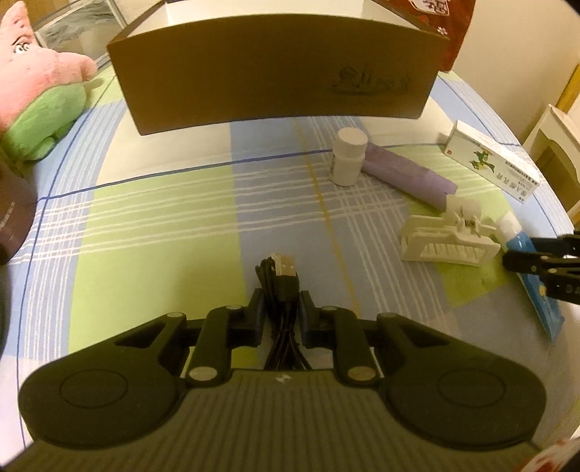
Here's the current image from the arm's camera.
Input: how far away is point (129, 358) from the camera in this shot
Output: Somewhere near 6.0 cm.
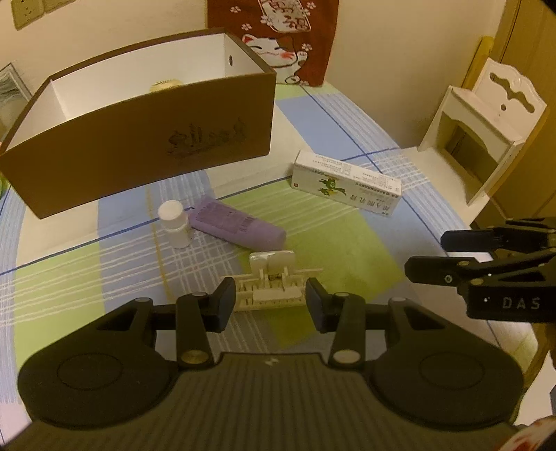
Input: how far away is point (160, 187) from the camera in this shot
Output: Somewhere near 29.4 cm.
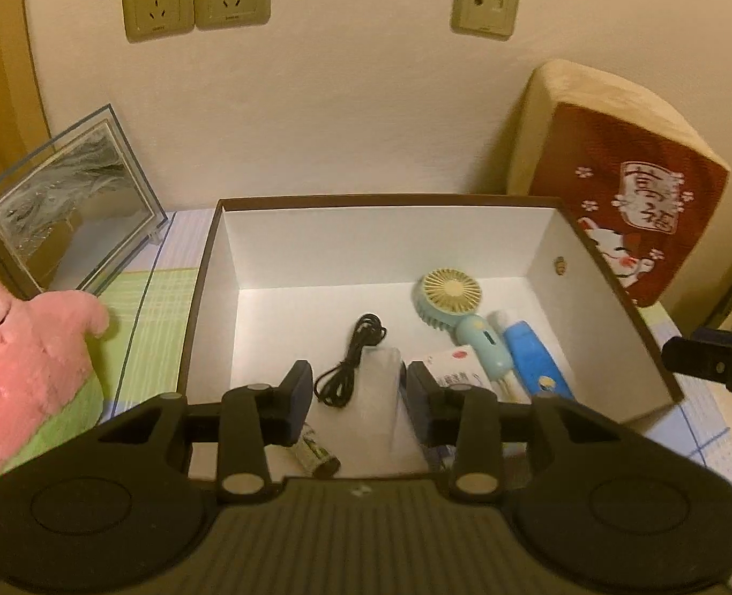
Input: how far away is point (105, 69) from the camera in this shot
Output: Somewhere near 33.9 cm.
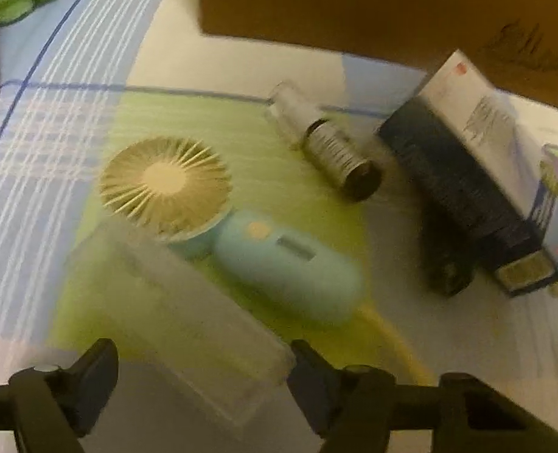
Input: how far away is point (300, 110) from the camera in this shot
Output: Somewhere near 26.3 cm.
